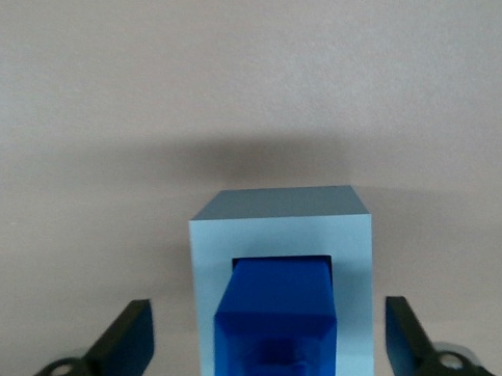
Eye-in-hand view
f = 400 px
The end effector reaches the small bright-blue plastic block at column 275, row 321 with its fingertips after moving 0.002 meters right, 0.005 meters down and 0.011 meters back.
